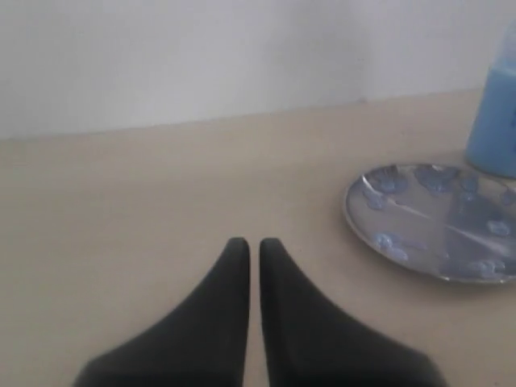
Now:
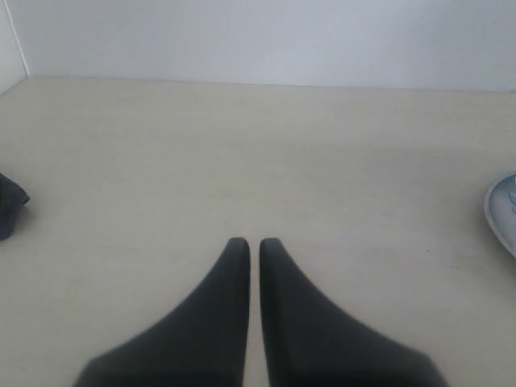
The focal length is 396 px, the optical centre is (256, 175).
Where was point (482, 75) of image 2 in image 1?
[333, 89]
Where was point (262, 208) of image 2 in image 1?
[141, 253]
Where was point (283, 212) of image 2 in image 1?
[163, 253]
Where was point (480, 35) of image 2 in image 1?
[322, 55]
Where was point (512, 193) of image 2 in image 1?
[365, 190]
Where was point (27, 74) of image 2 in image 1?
out of view
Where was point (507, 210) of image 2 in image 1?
[362, 207]
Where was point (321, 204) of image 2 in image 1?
[201, 236]
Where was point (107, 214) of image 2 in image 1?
out of view
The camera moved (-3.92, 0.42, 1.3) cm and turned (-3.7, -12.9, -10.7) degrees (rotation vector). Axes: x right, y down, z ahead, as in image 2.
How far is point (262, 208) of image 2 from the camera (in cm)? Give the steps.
Same point in image 1: (141, 253)
Lens distortion: small
Without the rotation = (141, 253) rotated by (3.7, 12.9, 10.7) degrees = (224, 211)
Parallax in x = 224 - 262 = -38 px
Pixels from centre = 224 - 256 = -32 px
Depth = (focal length * move right - pixels from centre * move ahead) / parallax = (396 * (-3.92) - (-32) * 1.3) / (-38) = (-1552.32 - (-41.6)) / (-38) = -1510.72 / (-38) = 39.8 cm
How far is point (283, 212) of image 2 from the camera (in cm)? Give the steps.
Same point in image 1: (163, 253)
Lens distortion: small
Without the rotation = (163, 253) rotated by (3.7, 12.9, 10.7) degrees = (244, 215)
Parallax in x = 244 - 283 = -39 px
Pixels from centre = 244 - 256 = -12 px
Depth = (focal length * move right - pixels from centre * move ahead) / parallax = (396 * (-3.92) - (-12) * 1.3) / (-39) = (-1552.32 - (-15.6)) / (-39) = -1536.72 / (-39) = 39.4 cm
